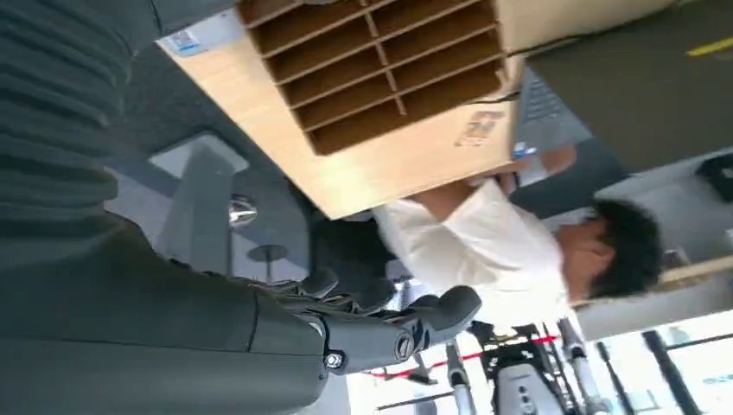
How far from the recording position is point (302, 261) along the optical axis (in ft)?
9.40

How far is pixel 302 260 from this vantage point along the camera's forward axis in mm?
2866

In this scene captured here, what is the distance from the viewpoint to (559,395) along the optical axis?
5.650ft
